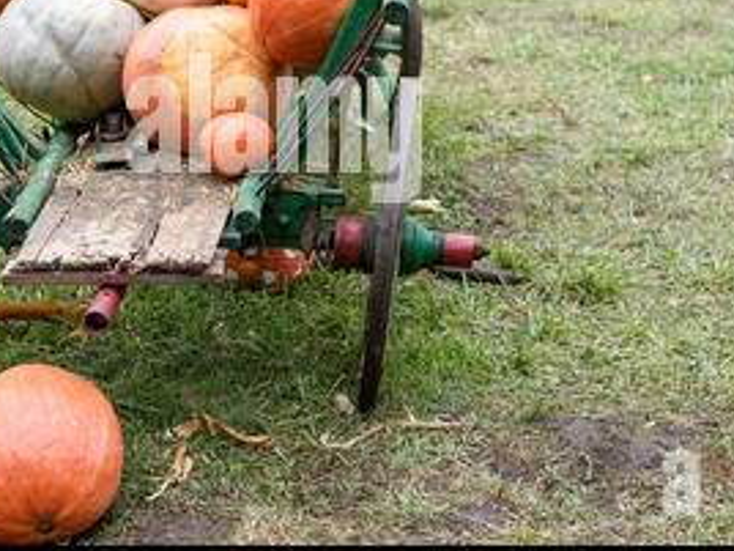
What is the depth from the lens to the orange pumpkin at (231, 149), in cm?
317.4
